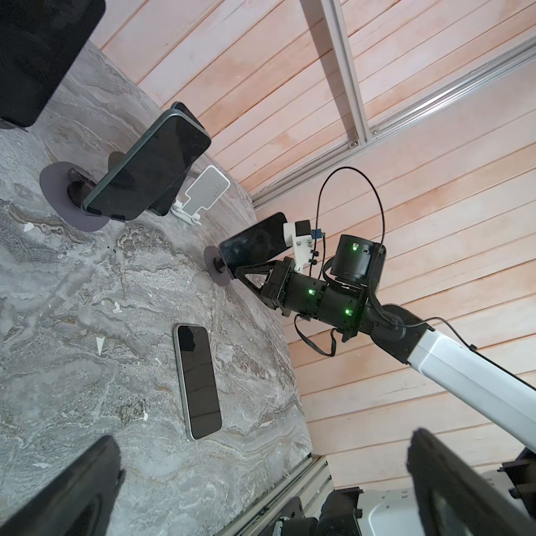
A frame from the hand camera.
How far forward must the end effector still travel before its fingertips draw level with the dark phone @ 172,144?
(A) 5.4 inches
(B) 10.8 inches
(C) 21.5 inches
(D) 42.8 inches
B
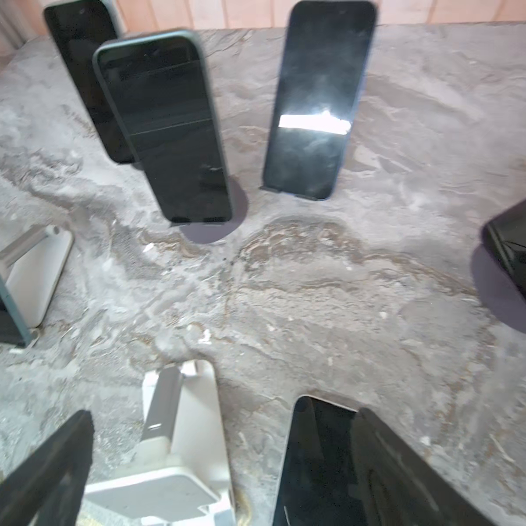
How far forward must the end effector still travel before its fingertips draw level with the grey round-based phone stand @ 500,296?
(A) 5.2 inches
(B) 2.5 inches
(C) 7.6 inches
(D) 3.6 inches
A
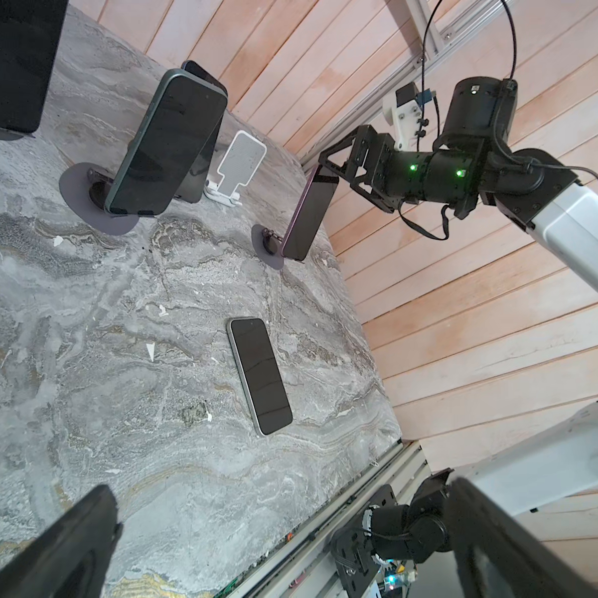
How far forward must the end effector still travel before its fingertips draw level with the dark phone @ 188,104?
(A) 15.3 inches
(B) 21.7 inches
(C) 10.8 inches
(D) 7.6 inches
C
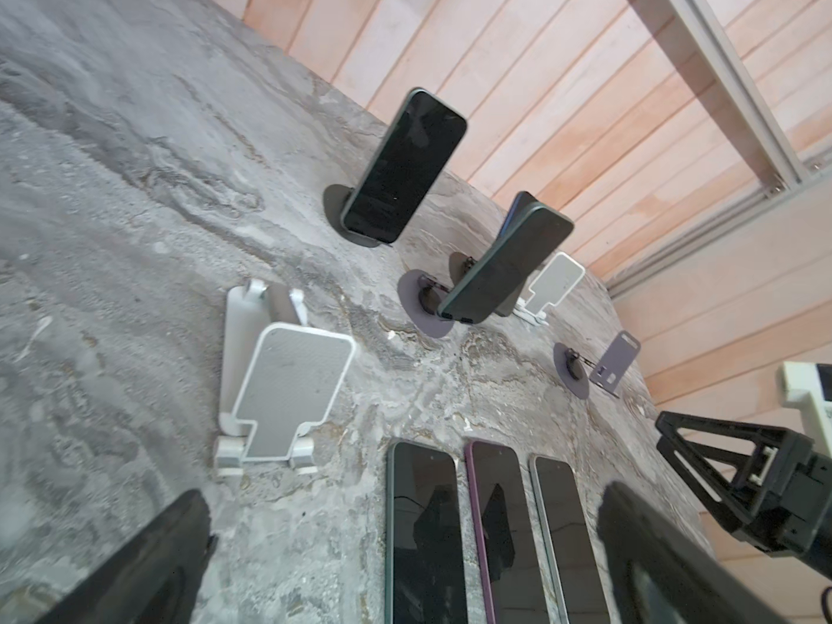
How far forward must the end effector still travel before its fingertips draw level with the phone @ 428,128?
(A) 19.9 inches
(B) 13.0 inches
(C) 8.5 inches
B
